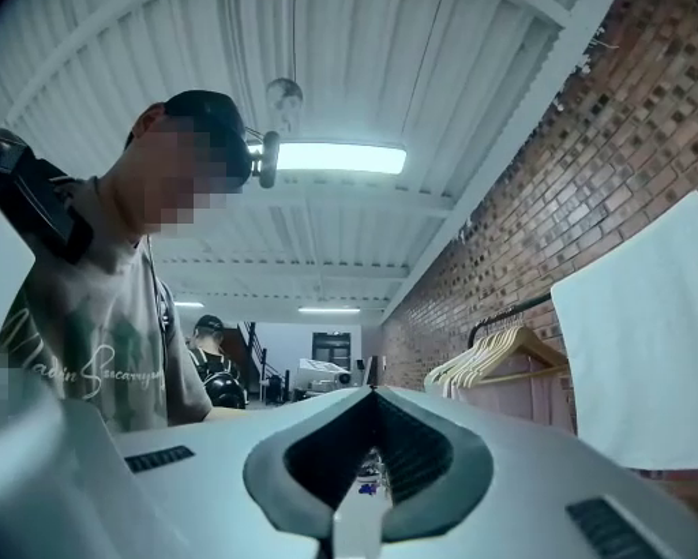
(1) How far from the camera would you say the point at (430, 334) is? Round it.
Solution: 202 cm.
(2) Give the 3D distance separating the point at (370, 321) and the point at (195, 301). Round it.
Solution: 377 cm.
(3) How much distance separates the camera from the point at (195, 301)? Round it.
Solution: 395 cm.
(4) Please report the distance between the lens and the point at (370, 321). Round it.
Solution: 430 cm.
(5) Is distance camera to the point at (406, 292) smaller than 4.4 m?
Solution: Yes.
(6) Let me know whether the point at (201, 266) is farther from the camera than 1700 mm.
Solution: Yes.
